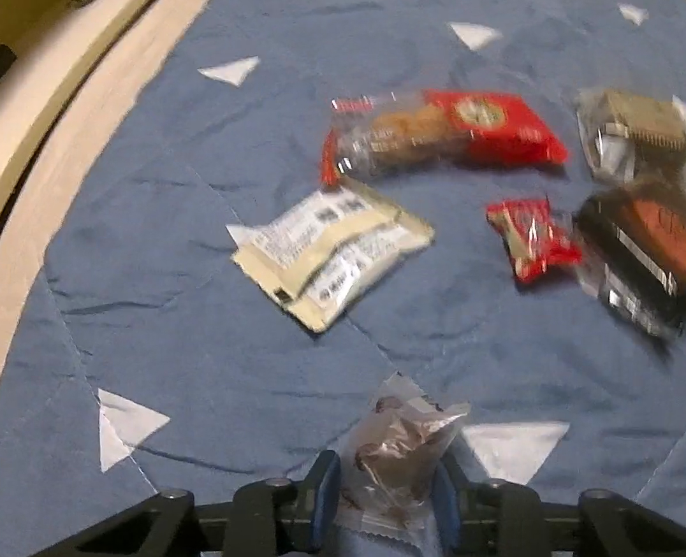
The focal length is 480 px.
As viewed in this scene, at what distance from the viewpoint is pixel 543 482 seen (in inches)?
6.15

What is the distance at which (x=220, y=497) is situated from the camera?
0.162 metres

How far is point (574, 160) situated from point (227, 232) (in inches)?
7.81

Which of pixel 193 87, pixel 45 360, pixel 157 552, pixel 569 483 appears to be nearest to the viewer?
pixel 157 552

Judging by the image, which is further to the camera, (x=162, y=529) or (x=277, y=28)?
(x=277, y=28)

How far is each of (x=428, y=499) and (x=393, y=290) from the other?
0.097m

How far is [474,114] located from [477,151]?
0.068 feet

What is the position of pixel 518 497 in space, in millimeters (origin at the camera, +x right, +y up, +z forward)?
(36, -45, 87)

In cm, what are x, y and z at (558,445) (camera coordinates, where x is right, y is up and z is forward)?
(8.4, -6.4, 16.4)

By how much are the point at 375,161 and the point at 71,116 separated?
28.4cm

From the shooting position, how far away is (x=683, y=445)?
0.157m

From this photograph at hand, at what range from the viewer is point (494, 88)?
11.36 inches

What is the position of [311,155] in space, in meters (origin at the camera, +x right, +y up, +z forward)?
(-0.018, 0.069, 0.260)

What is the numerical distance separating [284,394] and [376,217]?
3.67 inches

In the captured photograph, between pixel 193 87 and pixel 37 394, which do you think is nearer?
pixel 37 394

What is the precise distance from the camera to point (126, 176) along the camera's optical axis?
26.8 centimetres

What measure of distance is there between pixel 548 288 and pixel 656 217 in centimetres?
6.9

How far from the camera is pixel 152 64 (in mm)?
359

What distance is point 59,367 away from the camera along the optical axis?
7.94 inches

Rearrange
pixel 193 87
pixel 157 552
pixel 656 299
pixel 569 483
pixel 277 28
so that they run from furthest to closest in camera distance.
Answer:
pixel 277 28, pixel 193 87, pixel 656 299, pixel 569 483, pixel 157 552

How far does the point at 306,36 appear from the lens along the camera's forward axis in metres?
0.334

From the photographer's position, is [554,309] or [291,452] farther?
[554,309]

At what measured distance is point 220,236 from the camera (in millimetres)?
235
